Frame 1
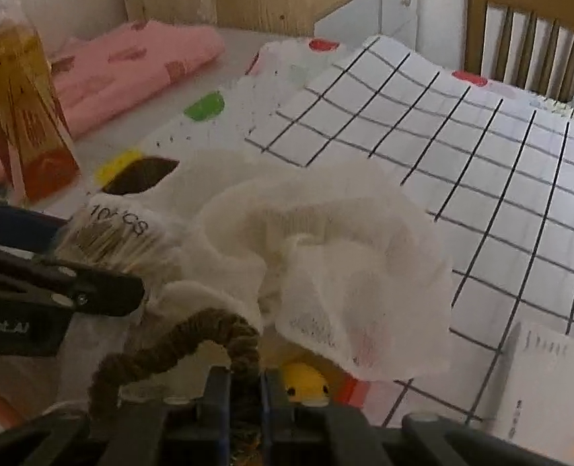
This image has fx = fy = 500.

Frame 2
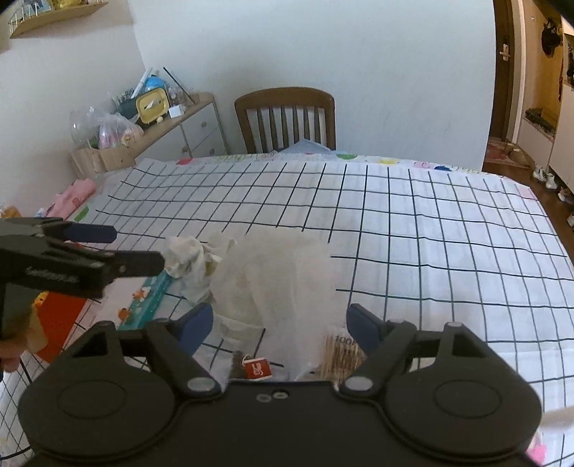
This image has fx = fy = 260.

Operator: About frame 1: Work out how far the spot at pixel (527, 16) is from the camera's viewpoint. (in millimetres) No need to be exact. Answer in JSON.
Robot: {"estimate_mm": 963}
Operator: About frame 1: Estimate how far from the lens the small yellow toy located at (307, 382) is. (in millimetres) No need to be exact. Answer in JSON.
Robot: {"estimate_mm": 186}
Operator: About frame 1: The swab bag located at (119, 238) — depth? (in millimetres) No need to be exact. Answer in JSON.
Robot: {"estimate_mm": 204}
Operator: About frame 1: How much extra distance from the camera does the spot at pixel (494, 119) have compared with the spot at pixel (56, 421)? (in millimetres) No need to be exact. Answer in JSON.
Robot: {"estimate_mm": 382}
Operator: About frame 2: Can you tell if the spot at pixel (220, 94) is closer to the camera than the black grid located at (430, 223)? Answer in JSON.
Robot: {"estimate": false}
